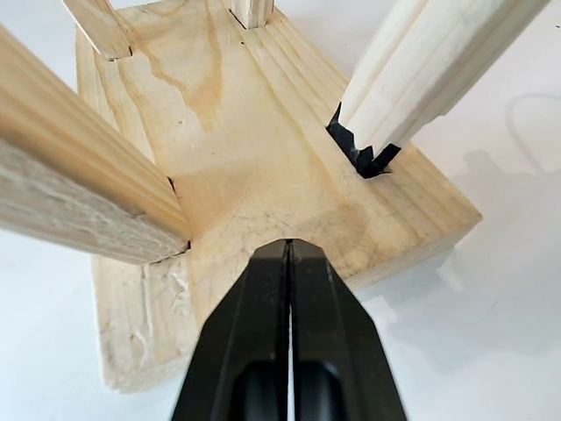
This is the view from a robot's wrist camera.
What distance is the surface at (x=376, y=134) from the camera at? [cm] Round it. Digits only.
11

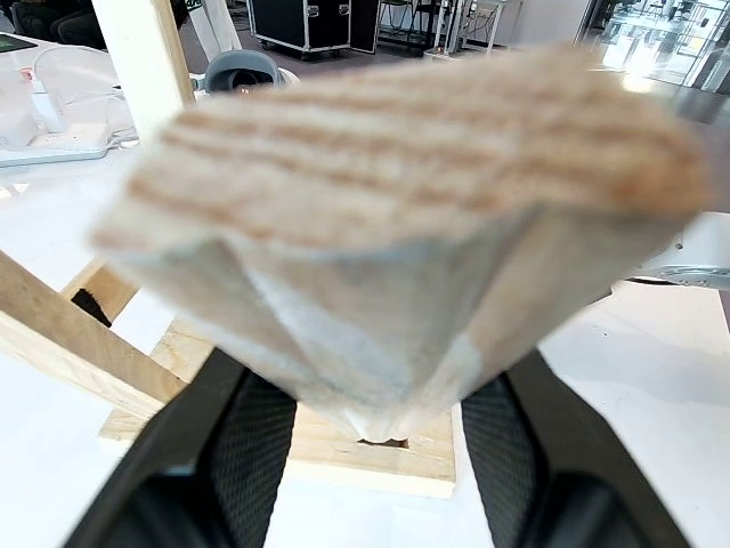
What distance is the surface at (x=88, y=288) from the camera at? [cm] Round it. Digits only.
12

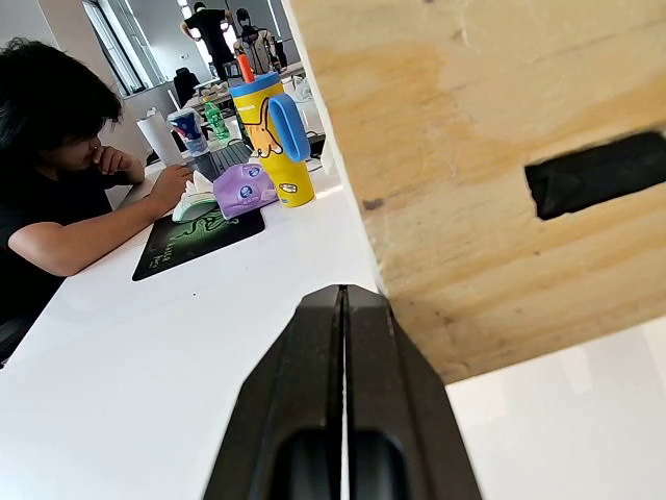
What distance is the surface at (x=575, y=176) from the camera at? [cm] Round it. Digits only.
8

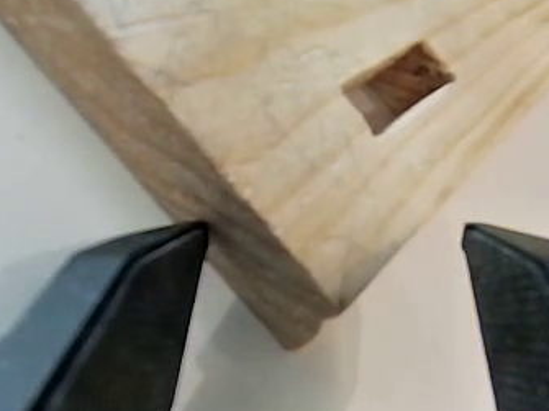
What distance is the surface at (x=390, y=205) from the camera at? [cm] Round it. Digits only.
10

